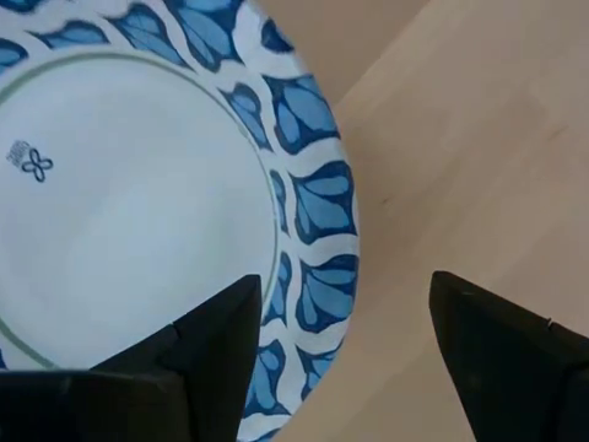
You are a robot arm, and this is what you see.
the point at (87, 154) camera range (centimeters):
15.3
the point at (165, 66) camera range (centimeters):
14.3
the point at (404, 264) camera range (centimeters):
15.2
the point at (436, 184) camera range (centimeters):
14.6
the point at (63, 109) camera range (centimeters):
15.0
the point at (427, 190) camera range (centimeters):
14.7
